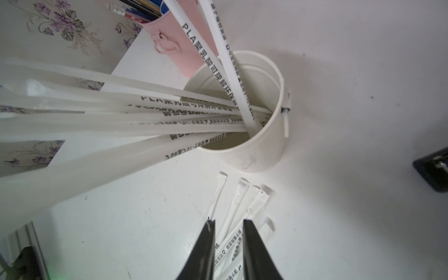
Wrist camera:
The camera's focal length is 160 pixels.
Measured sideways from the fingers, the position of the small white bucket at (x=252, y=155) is 22 mm right.
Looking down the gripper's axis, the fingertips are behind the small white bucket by 53 mm.
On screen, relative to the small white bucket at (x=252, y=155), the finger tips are lower.
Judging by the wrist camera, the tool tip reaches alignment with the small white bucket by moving up.
